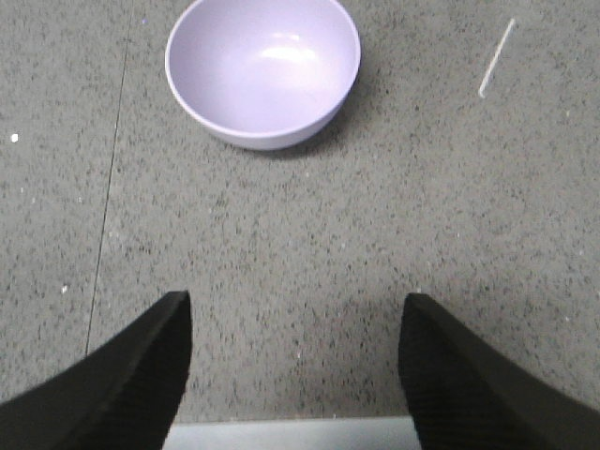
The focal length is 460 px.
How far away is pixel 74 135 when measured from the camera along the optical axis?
364mm

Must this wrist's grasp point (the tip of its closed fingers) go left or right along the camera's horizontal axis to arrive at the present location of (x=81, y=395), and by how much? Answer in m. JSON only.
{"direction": "left", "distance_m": 0.033}

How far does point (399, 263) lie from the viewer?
12.50 inches

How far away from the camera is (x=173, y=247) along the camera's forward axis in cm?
32.6

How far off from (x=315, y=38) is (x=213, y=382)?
0.255 metres

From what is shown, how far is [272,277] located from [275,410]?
82 mm

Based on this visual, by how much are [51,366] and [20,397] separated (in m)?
0.268

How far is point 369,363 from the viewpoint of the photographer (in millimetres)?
295

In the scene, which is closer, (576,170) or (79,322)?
(79,322)

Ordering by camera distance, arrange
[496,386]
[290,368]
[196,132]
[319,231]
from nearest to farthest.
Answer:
[496,386]
[290,368]
[319,231]
[196,132]

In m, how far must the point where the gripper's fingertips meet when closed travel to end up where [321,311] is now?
0.191

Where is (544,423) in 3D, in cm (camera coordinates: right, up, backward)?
(3.4, -3.0, -6.5)

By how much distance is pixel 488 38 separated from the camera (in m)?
0.387

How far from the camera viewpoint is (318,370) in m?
0.294

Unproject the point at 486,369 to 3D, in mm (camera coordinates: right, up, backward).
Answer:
(33, -28, -82)

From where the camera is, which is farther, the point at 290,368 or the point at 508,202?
the point at 508,202

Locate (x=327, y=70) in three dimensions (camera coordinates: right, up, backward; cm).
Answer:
(2.0, 10.5, -34.8)

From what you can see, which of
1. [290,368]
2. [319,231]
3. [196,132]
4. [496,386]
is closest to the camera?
[496,386]

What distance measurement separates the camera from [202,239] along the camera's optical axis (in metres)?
0.328

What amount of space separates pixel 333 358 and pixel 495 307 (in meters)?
0.111

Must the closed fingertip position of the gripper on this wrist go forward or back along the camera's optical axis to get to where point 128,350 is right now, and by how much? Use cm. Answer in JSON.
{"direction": "back", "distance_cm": 3.5}

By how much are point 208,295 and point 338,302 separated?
88 millimetres

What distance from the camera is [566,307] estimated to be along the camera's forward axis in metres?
0.304

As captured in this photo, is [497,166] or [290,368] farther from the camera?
[497,166]

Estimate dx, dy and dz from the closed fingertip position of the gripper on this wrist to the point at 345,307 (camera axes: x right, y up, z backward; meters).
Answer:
(0.030, -0.034, -0.187)

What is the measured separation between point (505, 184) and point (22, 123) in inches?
14.73

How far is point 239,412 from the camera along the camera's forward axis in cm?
28.7
